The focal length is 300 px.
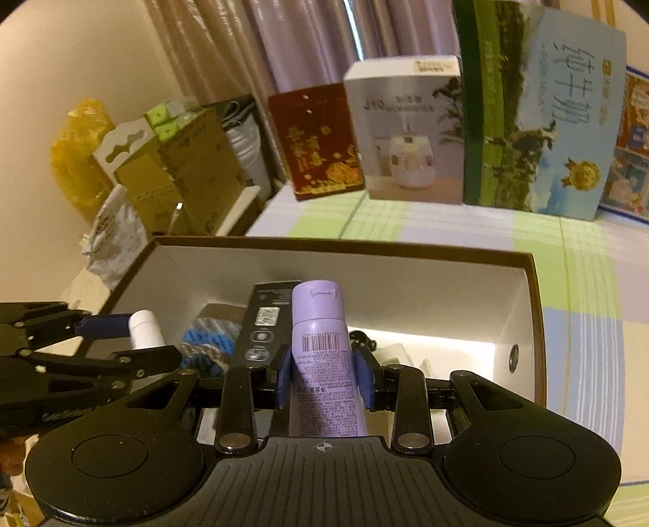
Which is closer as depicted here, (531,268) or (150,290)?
(531,268)

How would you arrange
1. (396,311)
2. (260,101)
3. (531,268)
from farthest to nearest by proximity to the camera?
(260,101) → (396,311) → (531,268)

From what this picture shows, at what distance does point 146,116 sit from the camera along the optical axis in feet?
3.288

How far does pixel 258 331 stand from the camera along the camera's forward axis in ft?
0.724

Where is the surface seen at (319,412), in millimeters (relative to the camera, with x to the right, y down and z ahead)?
(-2, 54, 117)

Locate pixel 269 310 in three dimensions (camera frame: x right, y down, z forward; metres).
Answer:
(-0.042, 0.023, 0.231)

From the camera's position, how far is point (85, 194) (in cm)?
98.7

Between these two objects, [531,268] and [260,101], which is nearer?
[531,268]

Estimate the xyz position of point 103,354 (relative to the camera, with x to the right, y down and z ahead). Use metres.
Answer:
(-0.212, 0.071, 0.228)

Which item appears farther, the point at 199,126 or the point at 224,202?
the point at 224,202

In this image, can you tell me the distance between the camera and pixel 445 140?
0.311m

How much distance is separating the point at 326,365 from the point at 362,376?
0.018m

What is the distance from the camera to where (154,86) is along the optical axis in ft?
4.091

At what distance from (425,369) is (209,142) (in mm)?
1107

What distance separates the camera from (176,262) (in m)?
0.303

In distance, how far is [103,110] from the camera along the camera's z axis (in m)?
0.906

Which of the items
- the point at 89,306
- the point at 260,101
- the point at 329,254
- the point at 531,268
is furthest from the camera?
the point at 260,101

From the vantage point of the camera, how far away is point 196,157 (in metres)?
0.948

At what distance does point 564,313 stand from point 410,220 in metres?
0.225

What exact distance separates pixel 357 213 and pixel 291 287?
20.9 centimetres

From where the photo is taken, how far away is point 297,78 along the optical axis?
115.7 centimetres

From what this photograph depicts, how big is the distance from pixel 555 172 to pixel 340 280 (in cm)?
30.2

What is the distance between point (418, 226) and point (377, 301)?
167 millimetres
